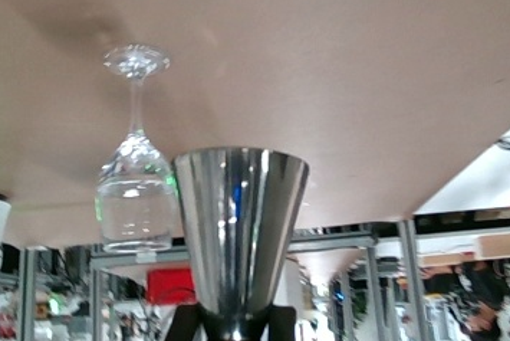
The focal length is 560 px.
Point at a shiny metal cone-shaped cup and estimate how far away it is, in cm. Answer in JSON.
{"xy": [240, 193], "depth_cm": 14.5}
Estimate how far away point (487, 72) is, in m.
0.692
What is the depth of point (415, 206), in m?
1.587
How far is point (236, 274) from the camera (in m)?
0.145
